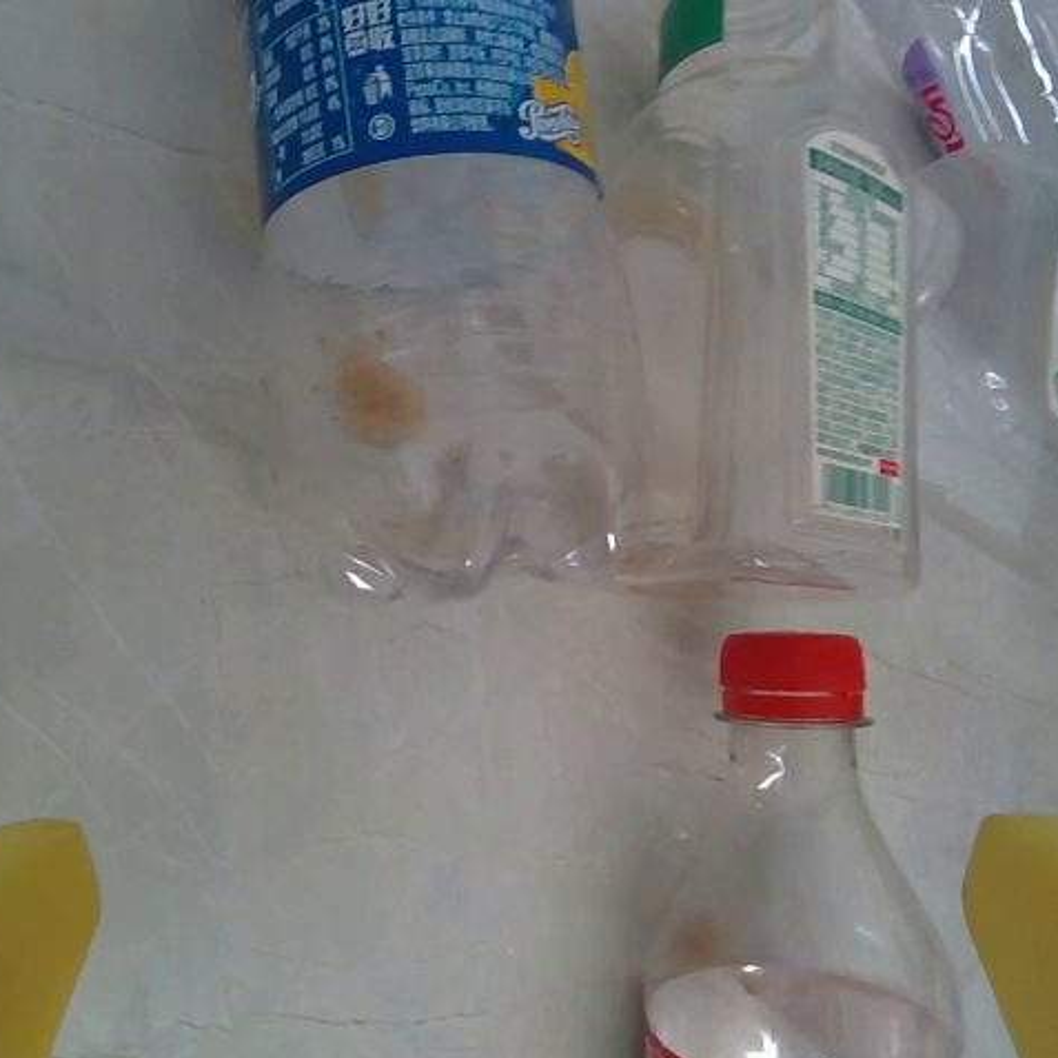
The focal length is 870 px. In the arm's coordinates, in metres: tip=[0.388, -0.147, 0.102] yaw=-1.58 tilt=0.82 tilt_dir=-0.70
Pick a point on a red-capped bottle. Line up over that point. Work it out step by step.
Red-capped bottle: at (795, 877)
Going straight down, the gripper lands at: (277, 780)
Error right in the image ≈ 0.094 m
Error up in the image ≈ -0.022 m
Image right, in the arm's axes = (cos(yaw), sin(yaw)) = (cos(-1.58), sin(-1.58)) = (-0.009, -1.000)
Image up, in the arm's axes = (-sin(yaw), cos(yaw)) = (1.000, -0.009)
Move = error right × image right + error up × image up = 0.094 × (-0.009, -1.000) + (-0.022) × (1.000, -0.009) = (-0.023, -0.094) m
Target = tip + move = (0.388, -0.147) + (-0.023, -0.094) = (0.365, -0.241) m
Length of the move = √((-0.023)² + (-0.094)²) = 0.097 m
Lined up already (within 0.02 m)? 0.097 ≥ 0.02, so no
